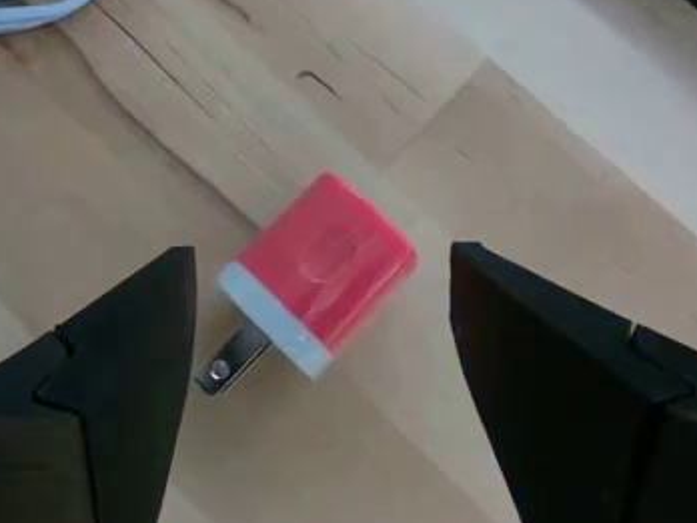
**Question:** How far does the hand have to reach forward to get level with the pink-red plug block seen at <319, 273>? (Unit: millimeters)
**Answer:** Approximately 19 millimetres

